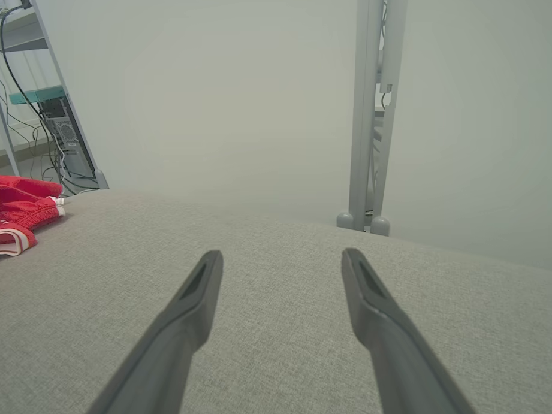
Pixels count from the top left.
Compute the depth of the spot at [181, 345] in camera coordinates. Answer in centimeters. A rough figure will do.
7 centimeters
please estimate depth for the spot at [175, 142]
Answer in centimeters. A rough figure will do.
82 centimeters
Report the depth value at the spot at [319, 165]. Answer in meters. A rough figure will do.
0.63 meters
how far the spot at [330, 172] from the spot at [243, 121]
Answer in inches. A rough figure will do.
9 inches
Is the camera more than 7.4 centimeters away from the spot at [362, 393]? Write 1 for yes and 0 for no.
1
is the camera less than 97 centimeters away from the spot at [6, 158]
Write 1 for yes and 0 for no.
0
